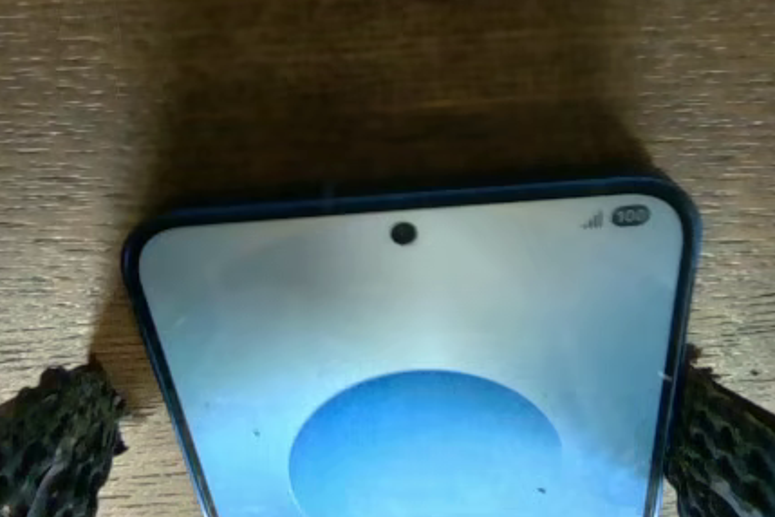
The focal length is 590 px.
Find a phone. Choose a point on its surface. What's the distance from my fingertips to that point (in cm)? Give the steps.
Where the fingertips would meet: at (398, 402), depth ≈ 9.5 cm
Phone: at (416, 344), depth ≈ 8.4 cm
Ahead = object depth − fingertip depth = 8.4 − 9.5 = -1.1 cm
Right of the fingertips ≈ 0.3 cm
Down from the fingertips ≈ -1.2 cm
Total distance = √(ahead² + right² + down²) = √((-1.1)² + 0.3² + (-1.2)²) = 1.7 cm
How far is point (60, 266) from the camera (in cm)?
8.8
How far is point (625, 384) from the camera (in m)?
0.088
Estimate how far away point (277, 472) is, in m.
0.095
